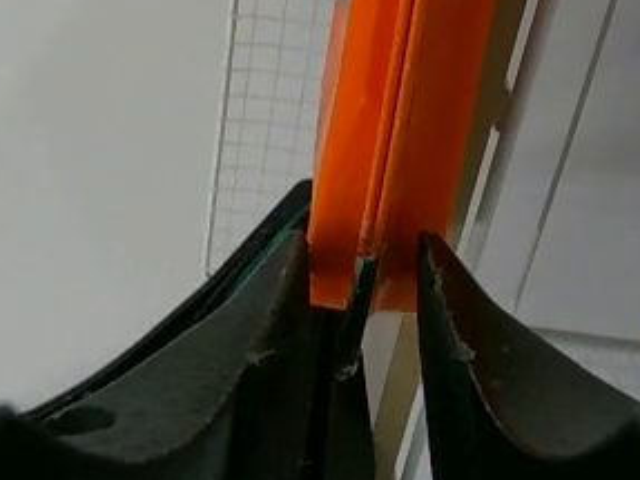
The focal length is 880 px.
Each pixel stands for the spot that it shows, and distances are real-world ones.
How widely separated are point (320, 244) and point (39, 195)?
0.447 metres

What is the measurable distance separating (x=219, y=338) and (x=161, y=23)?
1.364 feet

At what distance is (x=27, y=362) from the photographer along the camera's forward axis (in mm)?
646

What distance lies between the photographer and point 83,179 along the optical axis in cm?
55.2

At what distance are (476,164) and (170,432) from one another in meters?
0.114

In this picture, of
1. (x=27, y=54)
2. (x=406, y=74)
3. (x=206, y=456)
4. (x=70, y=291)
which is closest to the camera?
(x=206, y=456)

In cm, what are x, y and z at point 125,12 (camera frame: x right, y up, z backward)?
(-10.9, 12.8, -48.5)

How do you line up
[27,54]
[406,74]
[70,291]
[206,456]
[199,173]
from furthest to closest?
1. [70,291]
2. [199,173]
3. [27,54]
4. [406,74]
5. [206,456]

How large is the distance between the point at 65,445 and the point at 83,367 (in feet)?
2.056

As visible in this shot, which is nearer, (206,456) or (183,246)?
(206,456)

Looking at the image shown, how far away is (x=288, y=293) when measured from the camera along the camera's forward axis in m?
0.121

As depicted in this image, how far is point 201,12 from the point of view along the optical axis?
1.582 ft

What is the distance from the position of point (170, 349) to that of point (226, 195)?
44.8cm

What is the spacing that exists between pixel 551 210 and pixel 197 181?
223mm

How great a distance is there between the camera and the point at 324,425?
0.216 meters

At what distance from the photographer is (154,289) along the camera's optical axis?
600mm

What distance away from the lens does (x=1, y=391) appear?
2.179 ft

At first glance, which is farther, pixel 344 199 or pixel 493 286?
pixel 493 286

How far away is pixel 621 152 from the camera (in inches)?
20.35

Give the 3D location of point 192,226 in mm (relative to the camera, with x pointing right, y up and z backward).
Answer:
(-81, 10, -568)

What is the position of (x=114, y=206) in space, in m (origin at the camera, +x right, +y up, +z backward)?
(-0.130, 0.023, -0.563)

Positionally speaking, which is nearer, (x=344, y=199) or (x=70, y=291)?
(x=344, y=199)

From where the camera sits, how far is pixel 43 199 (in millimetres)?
563
